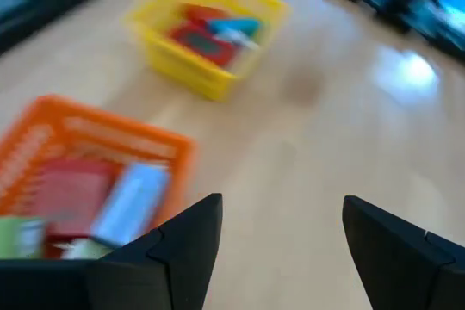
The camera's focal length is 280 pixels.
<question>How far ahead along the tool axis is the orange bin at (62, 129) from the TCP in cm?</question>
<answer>Looks like 10.3 cm.</answer>
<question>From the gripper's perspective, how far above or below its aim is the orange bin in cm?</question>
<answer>Nudge it 0.5 cm up.</answer>
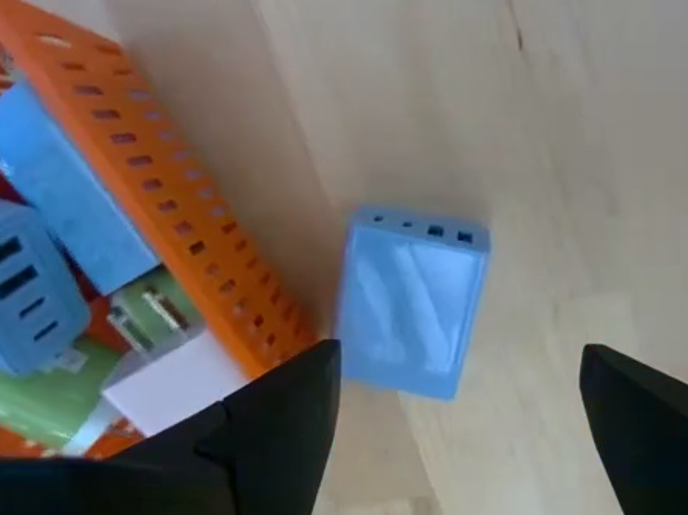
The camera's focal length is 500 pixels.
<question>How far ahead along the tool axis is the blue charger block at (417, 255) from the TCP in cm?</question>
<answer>Looks like 4.9 cm.</answer>
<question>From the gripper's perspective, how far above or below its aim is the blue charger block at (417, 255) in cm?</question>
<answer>Nudge it 0.9 cm up.</answer>
